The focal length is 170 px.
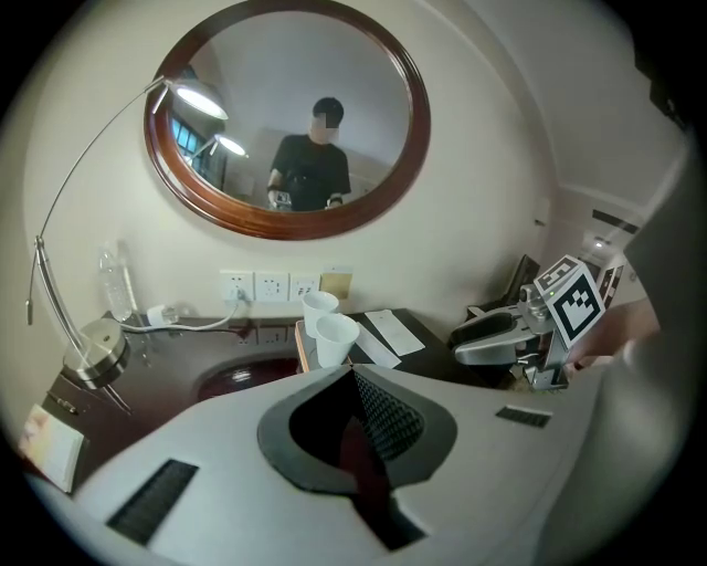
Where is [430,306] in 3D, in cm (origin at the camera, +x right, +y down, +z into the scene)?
(41.6, 14.1, 80.3)

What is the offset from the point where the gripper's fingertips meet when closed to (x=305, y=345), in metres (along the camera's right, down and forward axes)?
(-0.109, 0.098, 0.251)

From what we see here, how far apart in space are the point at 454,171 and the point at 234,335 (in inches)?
36.93

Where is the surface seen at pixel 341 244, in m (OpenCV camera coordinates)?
(-0.023, -0.103, 0.486)

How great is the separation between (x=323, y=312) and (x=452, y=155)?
2.405 ft

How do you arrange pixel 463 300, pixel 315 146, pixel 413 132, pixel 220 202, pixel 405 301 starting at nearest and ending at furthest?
pixel 220 202, pixel 315 146, pixel 413 132, pixel 405 301, pixel 463 300

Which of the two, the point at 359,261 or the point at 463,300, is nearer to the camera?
the point at 359,261

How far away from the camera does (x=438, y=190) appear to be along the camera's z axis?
0.54m

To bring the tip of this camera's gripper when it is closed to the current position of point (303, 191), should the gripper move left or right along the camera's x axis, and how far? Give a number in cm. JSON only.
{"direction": "left", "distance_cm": 12.1}

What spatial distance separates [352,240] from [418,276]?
35.0cm

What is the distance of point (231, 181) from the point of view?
0.30 m

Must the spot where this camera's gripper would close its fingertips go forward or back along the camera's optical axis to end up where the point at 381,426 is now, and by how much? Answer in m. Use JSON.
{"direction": "back", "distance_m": 0.037}

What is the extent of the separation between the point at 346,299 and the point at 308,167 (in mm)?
413

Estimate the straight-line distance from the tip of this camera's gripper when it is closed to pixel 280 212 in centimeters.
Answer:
37.7

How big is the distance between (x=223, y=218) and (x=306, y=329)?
0.33m

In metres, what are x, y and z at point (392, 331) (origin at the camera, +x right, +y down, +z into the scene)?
(0.145, 0.174, 0.537)

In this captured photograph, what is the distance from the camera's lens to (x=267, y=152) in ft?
1.00

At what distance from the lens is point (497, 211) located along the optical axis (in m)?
0.76

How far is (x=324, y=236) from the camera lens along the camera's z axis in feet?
1.41

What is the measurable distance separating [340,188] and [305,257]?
8.25 inches

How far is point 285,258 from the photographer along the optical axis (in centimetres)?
43.5

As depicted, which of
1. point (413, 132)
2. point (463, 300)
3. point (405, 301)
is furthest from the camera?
point (463, 300)

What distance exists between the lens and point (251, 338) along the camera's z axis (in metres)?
0.48

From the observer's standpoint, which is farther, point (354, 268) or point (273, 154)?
point (354, 268)

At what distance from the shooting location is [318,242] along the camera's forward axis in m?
0.46

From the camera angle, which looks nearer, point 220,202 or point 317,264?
point 220,202

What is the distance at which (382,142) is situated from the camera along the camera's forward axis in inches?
15.49
